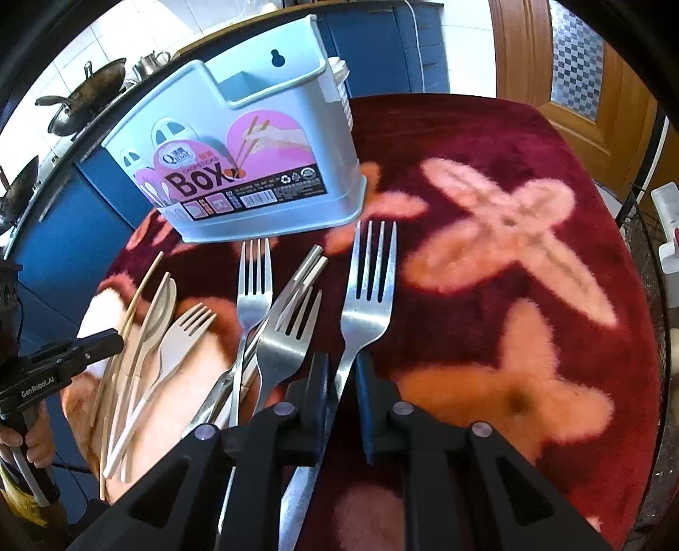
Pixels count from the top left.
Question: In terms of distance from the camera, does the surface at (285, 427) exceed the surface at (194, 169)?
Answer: No.

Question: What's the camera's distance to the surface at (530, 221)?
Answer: About 13.7 centimetres from the camera.

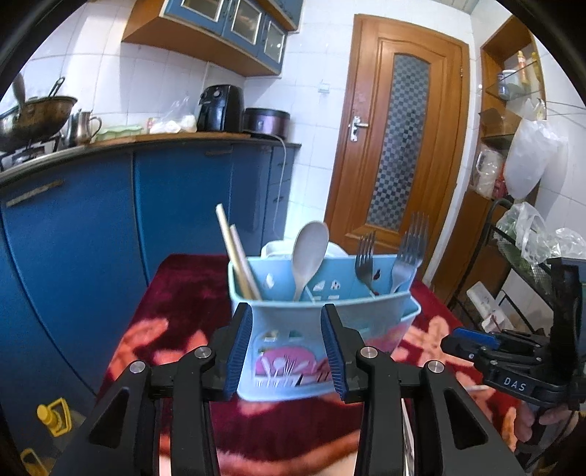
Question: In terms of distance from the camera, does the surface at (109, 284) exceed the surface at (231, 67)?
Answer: No.

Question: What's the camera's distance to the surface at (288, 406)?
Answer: About 19.5 centimetres from the camera.

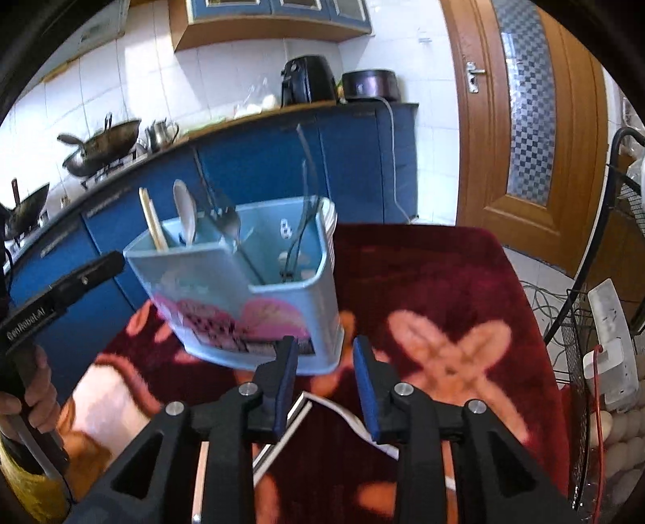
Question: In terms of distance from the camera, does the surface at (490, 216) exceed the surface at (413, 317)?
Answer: Yes.

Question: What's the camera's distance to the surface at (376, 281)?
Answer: About 30.3 centimetres from the camera.

